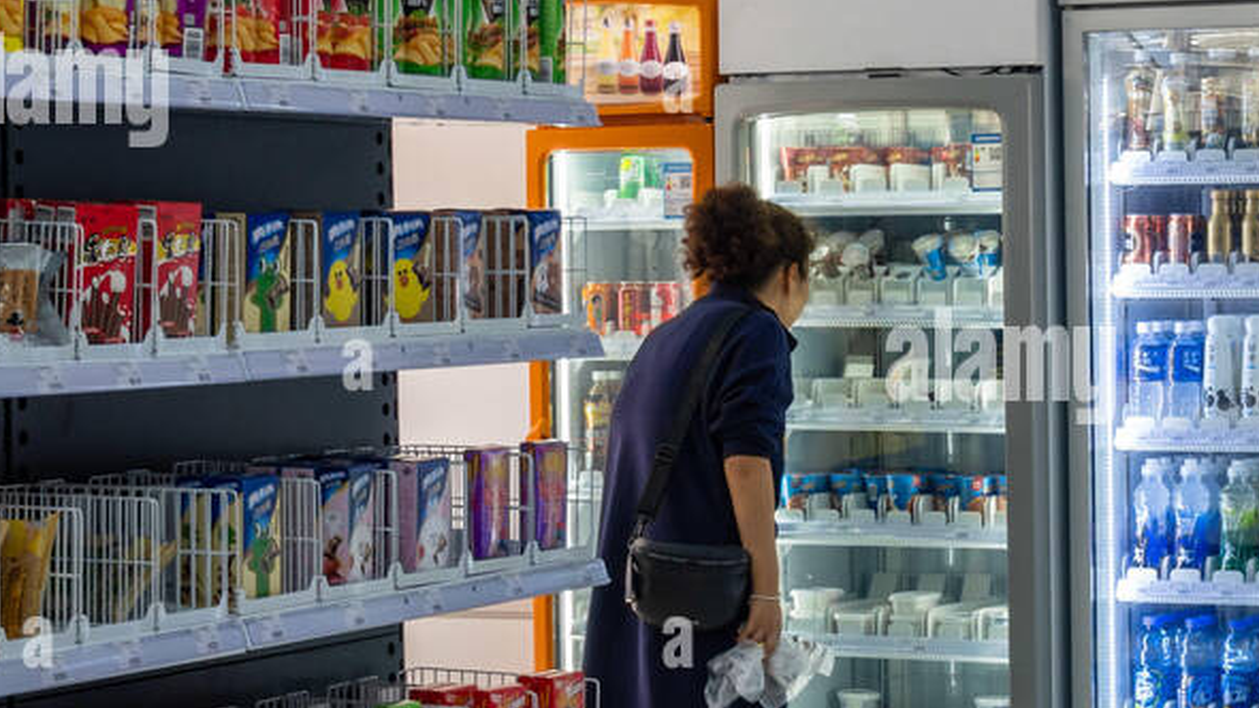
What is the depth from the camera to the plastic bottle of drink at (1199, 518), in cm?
690.2
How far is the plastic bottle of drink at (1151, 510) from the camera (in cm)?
692.2
